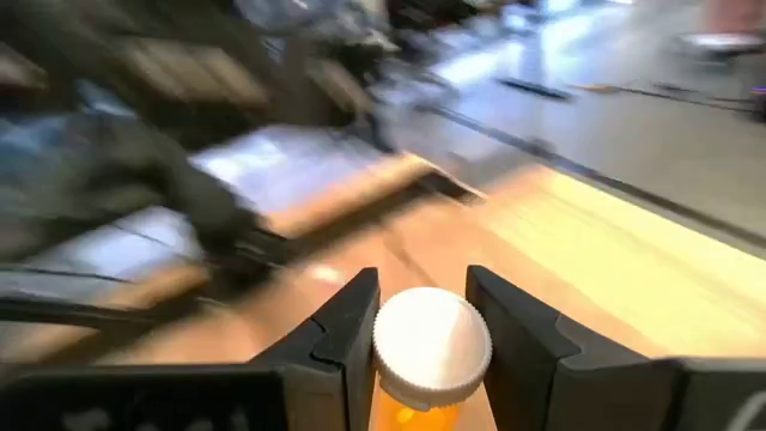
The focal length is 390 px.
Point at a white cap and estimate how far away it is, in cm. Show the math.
Location: (432, 343)
Edges: (421, 288), (444, 405)
Apparent span = sqrt((444 - 421)^2 + (405 - 288)^2) = 119 px
Physical span ≈ 2.4 cm
Distance = focal length * physical span / apparent span = 390 * 2.4 / 119 = 7.9 cm
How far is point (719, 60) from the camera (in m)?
2.750
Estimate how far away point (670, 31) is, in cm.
336.0
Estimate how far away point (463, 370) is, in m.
0.076
